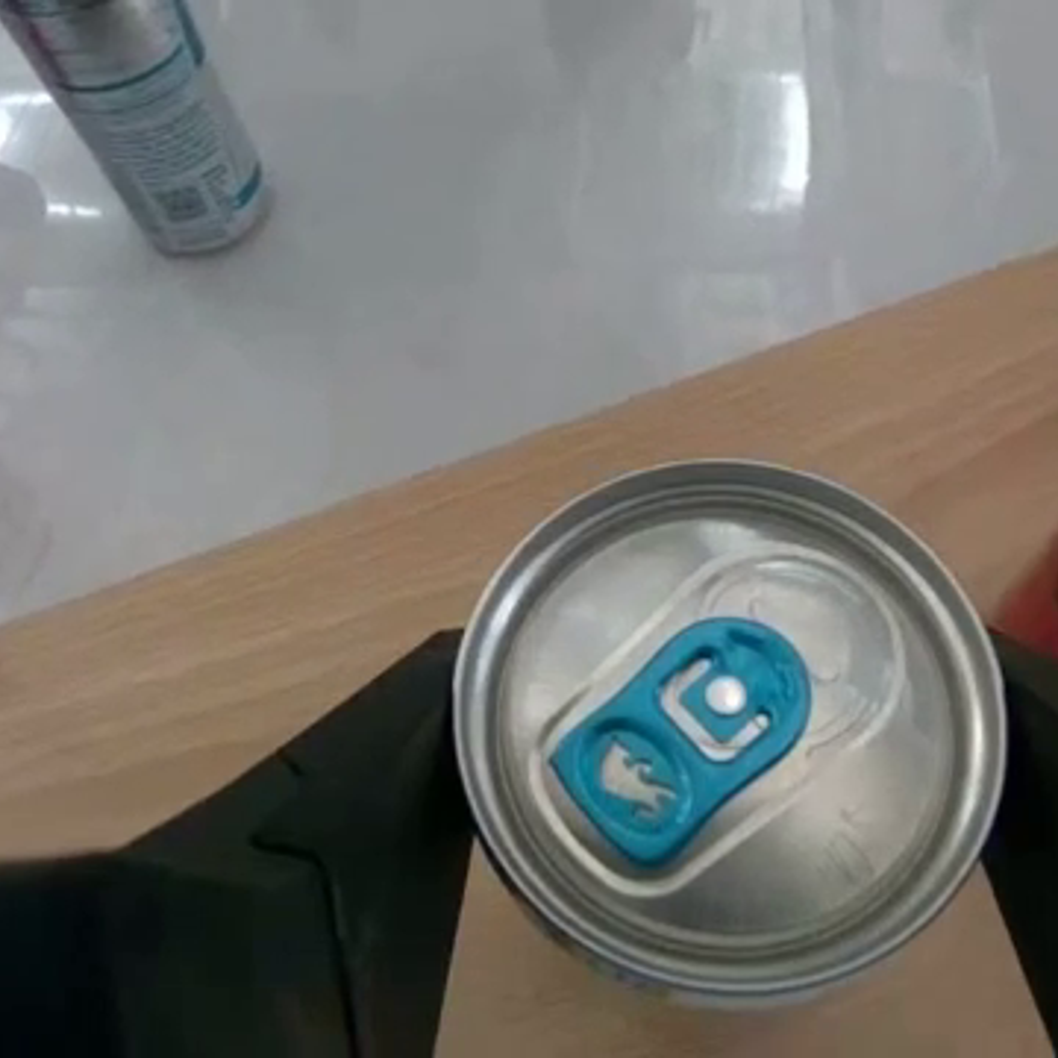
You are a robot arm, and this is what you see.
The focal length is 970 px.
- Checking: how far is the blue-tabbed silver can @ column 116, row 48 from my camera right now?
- 29.1 centimeters
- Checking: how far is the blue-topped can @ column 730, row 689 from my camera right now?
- 8.9 centimeters
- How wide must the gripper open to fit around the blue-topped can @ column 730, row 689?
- 5.0 centimeters
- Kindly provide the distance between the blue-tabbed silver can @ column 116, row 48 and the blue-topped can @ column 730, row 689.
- 30.6 centimeters
